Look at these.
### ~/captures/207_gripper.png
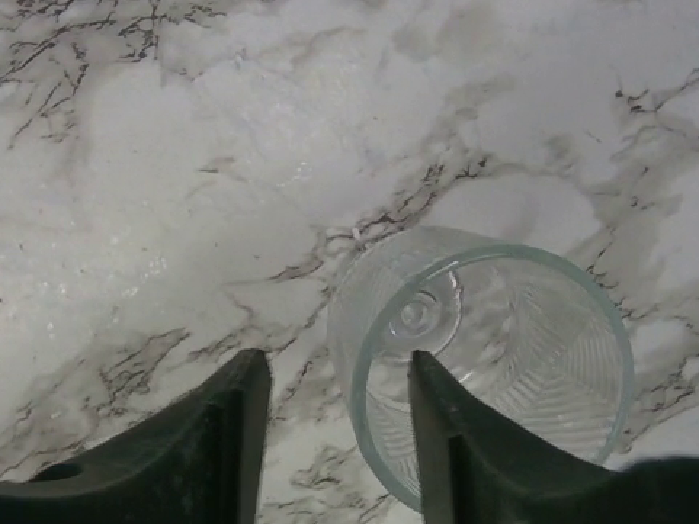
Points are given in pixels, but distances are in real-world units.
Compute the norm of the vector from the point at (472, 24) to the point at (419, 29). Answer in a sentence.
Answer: I get 2 centimeters.
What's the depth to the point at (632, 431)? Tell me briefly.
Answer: 26 centimeters or so.
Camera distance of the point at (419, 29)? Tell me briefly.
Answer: Estimated at 23 centimeters.
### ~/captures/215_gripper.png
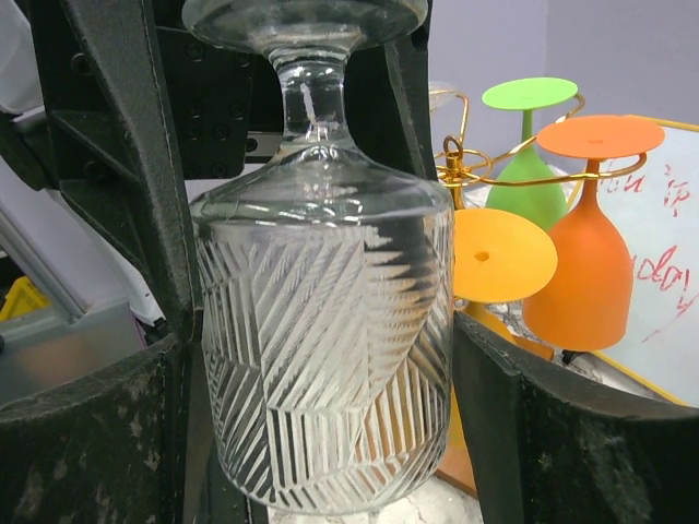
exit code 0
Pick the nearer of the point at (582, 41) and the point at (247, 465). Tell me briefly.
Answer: The point at (247, 465).
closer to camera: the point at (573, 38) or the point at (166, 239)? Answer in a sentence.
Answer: The point at (166, 239) is closest.
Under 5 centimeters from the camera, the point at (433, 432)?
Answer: no
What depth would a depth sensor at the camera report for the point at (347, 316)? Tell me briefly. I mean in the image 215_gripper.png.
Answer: Approximately 9 centimeters.
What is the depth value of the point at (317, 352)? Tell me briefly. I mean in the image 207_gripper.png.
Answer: Estimated at 24 centimeters.
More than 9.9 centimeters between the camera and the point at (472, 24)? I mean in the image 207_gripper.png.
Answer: yes
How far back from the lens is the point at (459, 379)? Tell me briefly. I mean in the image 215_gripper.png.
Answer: Looks like 13 centimeters.
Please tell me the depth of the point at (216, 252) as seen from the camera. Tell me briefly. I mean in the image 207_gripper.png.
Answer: Roughly 23 centimeters from the viewpoint.
